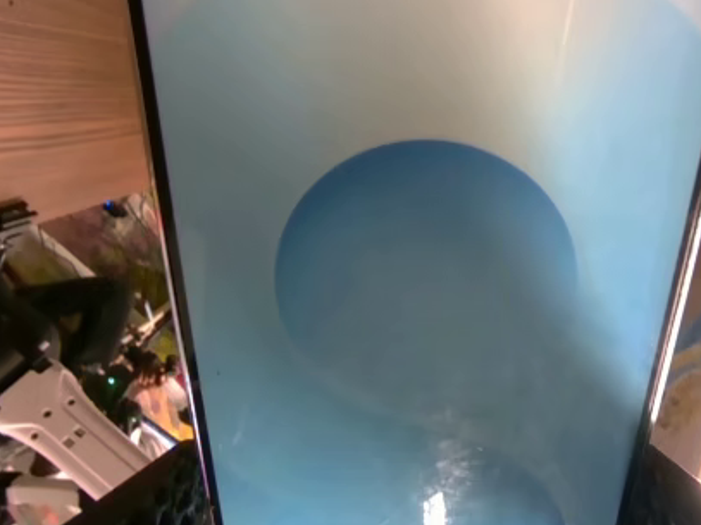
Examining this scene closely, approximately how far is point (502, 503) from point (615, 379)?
2.8 centimetres

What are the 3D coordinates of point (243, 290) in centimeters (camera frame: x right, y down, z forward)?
(-1.4, 0.4, 8.0)

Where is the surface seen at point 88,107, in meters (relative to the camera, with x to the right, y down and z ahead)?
(-0.250, -0.149, 0.573)

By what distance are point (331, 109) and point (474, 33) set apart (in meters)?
0.019

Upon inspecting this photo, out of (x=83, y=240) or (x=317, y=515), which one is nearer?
(x=317, y=515)

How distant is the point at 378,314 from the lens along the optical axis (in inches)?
3.11

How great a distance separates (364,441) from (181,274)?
37 millimetres

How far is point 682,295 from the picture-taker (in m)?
0.073

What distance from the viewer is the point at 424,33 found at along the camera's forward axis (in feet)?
0.216

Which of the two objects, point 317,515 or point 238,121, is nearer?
point 238,121

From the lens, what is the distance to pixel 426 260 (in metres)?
0.075

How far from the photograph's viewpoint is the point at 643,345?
0.075 meters

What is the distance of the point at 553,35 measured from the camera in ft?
0.207

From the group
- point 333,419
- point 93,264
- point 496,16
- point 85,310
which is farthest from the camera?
point 93,264

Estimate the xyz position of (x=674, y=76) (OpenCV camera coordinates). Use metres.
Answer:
(0.038, -0.022, 0.062)

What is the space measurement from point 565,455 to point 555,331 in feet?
0.072

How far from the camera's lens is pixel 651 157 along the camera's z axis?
0.066 m

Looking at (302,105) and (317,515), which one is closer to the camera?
(302,105)

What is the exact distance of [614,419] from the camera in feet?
0.263

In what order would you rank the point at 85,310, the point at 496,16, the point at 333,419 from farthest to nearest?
the point at 85,310 > the point at 333,419 > the point at 496,16

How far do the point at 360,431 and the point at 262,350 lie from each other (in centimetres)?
2.0

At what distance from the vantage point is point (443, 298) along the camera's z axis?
7.7 centimetres

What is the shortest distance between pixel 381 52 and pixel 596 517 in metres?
0.079
